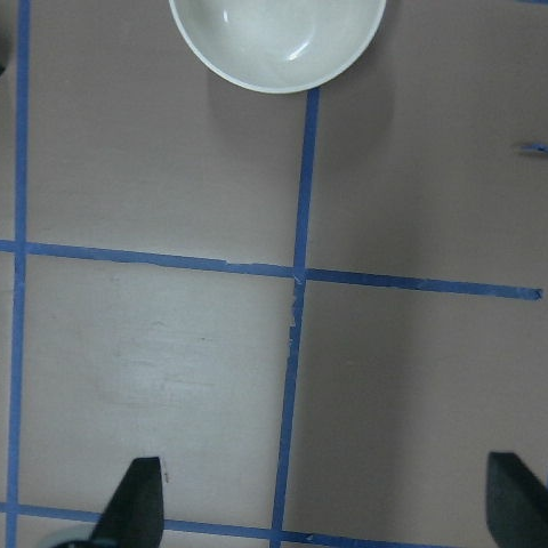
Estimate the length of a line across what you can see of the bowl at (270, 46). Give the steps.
Physical size: about 12.3 cm
Opposite edges: (190, 46), (367, 46)
Apparent size = 367 - 190 = 177 px
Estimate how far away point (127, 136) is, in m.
0.44
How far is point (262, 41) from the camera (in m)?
0.42
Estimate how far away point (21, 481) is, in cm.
47.8
